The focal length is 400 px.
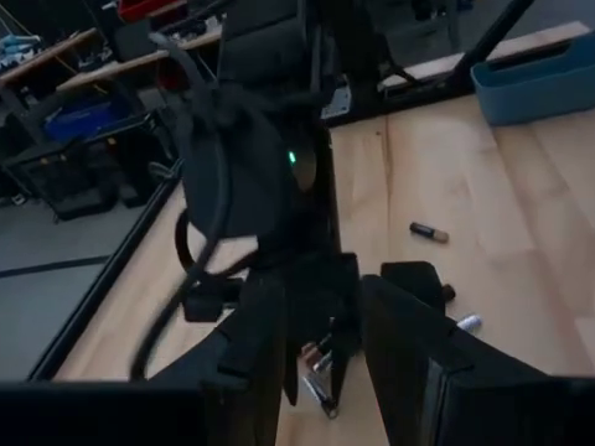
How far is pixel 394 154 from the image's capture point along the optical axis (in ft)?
1.91

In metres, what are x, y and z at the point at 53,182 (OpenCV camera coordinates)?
(-1.719, -0.284, 2.735)

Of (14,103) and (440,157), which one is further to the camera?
(14,103)

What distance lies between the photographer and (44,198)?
9.362 feet

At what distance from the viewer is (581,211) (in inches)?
15.61

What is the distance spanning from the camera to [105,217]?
8.939 ft

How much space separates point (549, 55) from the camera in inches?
24.18

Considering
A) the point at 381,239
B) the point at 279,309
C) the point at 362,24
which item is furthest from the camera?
the point at 362,24

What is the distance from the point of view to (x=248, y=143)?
19.3 cm

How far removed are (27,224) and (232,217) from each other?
3.59 metres

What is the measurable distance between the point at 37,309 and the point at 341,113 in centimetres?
217.6

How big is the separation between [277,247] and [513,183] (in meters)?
0.33

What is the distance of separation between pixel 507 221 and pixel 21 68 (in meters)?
3.62

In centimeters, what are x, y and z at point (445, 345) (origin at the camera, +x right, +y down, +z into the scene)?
(2.5, 2.1, 6.8)

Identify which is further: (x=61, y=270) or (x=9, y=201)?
(x=9, y=201)

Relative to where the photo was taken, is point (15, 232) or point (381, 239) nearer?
point (381, 239)

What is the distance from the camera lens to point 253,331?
2.89 inches

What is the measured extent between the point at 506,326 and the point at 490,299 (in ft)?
0.10

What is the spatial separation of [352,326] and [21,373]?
2.07m

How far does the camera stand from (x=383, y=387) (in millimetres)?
86

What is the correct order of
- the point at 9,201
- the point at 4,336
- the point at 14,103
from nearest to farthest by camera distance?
the point at 4,336
the point at 14,103
the point at 9,201

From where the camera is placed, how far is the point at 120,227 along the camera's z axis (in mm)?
2543

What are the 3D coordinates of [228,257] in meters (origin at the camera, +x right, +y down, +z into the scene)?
(-0.090, 0.045, 0.521)
